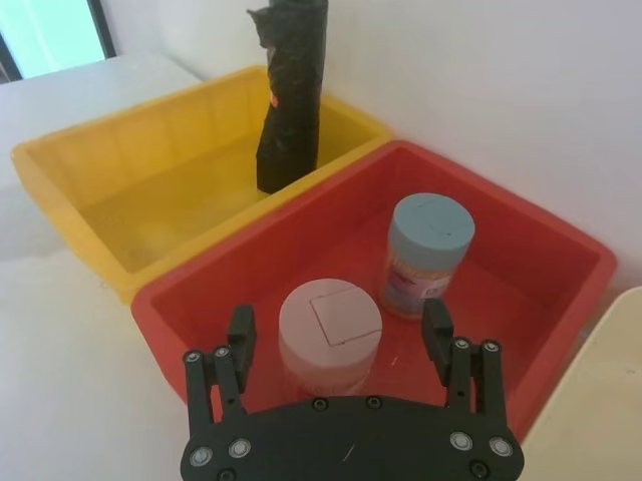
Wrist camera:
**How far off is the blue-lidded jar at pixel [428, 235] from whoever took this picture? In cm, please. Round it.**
About 23 centimeters from the camera.

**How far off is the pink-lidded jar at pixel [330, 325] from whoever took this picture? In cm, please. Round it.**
About 18 centimeters from the camera.

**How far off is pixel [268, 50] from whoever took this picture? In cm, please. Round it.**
About 28 centimeters from the camera.

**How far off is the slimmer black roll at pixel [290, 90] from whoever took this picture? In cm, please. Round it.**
About 29 centimeters from the camera.

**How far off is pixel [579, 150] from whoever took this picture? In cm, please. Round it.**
About 24 centimeters from the camera.

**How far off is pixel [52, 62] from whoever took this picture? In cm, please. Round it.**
About 102 centimeters from the camera.

